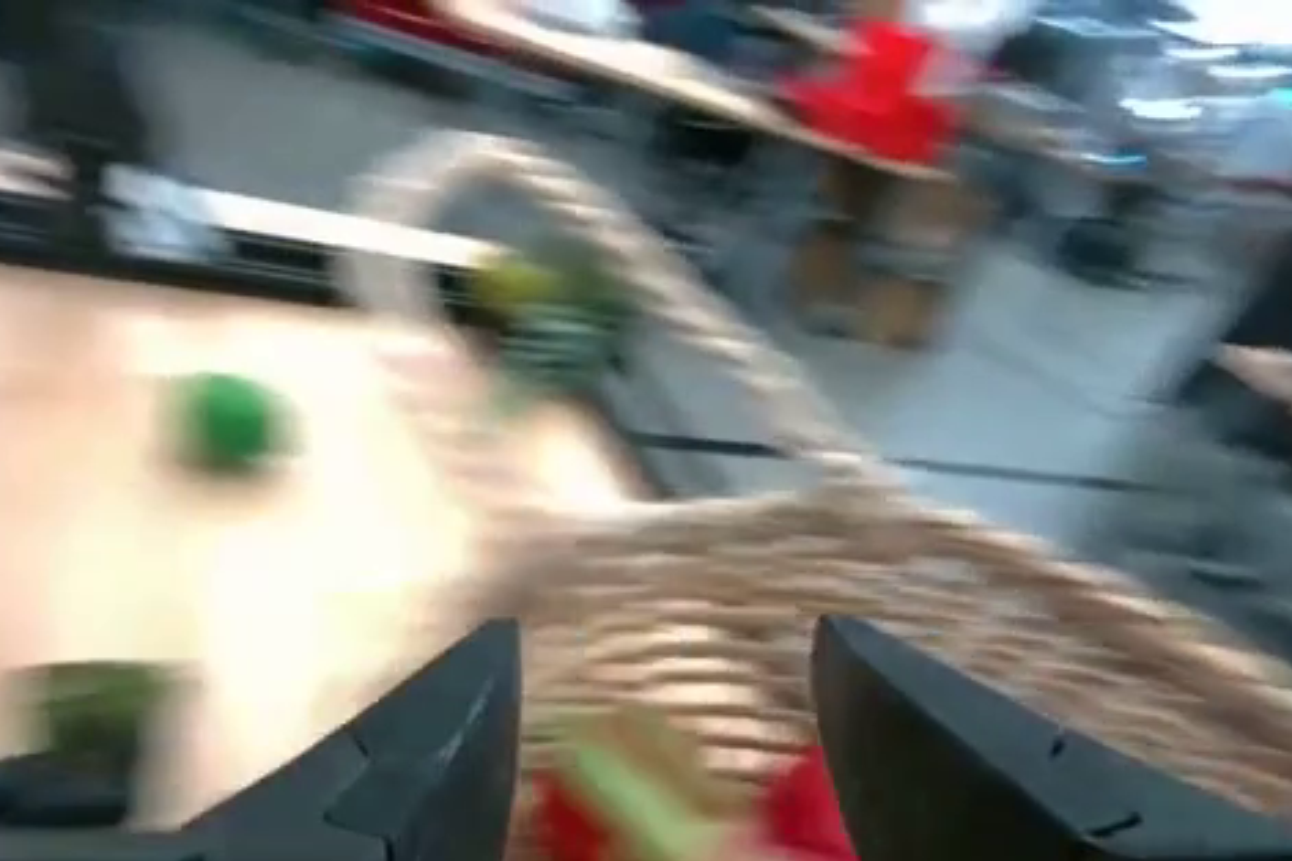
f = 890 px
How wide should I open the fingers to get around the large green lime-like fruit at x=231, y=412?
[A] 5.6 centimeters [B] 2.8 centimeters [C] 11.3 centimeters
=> A
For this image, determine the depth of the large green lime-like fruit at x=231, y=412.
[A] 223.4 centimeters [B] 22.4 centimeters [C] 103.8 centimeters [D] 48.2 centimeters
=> D
